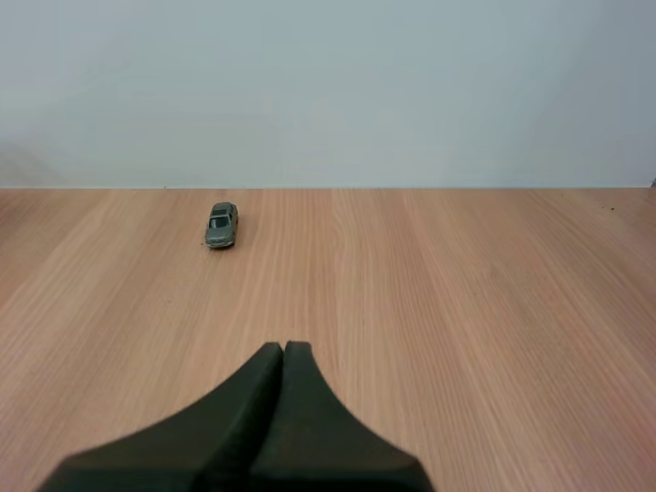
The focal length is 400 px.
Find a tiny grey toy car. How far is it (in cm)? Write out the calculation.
Location: (223, 219)
Edge pixels: (208, 222), (236, 228)
Apparent size = sqrt((236 - 208)^2 + (228 - 222)^2) = 29 px
Actual size: about 2.7 cm
Depth = focal length * actual size / apparent size = 400 * 2.7 / 29 = 37.2 cm
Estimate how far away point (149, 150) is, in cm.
45.4
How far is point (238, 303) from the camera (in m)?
0.318
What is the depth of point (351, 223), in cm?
42.0
